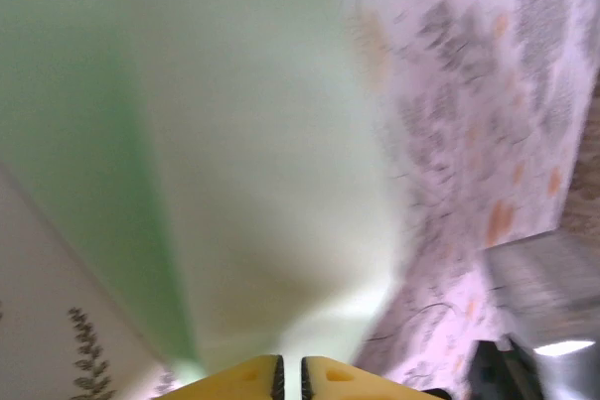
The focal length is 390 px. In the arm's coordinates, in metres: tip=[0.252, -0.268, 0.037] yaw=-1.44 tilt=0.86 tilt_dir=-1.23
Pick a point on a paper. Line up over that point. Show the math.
Paper: at (262, 172)
Where the gripper would land: (226, 337)
Error right in the image ≈ 0.016 m
Error up in the image ≈ 0.044 m
Image right, in the arm's axes = (cos(yaw), sin(yaw)) = (cos(-1.44), sin(-1.44)) = (0.130, -0.991)
Image up, in the arm's axes = (-sin(yaw), cos(yaw)) = (0.991, 0.130)
Move = error right × image right + error up × image up = 0.016 × (0.130, -0.991) + 0.044 × (0.991, 0.130) = (0.046, -0.010) m
New position = tip + move = (0.252, -0.268) + (0.046, -0.010) = (0.298, -0.278) m
Distance to move = √(0.046² + (-0.010)²) = 0.047 m
Lined up before the move (within 0.02 m)? 0.047 ≥ 0.02, so no
